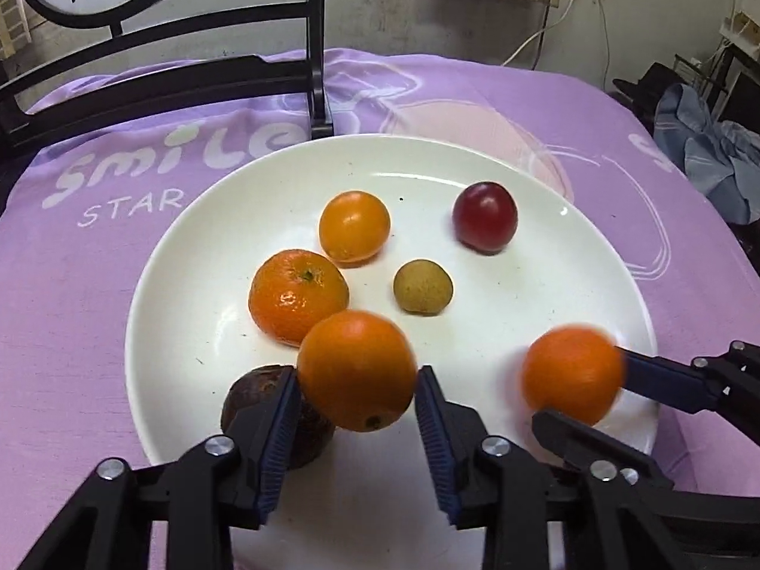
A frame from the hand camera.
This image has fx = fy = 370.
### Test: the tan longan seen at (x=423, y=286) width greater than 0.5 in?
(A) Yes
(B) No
(A) Yes

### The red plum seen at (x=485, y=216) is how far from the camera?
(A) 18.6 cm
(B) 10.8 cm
(A) 18.6 cm

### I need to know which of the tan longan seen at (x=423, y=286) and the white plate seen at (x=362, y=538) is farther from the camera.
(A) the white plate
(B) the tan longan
(B) the tan longan

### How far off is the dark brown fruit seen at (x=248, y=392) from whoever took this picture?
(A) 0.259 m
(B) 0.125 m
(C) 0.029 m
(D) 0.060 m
(B) 0.125 m

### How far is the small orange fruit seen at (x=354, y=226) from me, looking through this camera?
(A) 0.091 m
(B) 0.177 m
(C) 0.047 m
(B) 0.177 m

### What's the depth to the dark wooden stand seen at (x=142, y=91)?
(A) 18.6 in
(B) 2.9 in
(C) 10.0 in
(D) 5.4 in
(C) 10.0 in

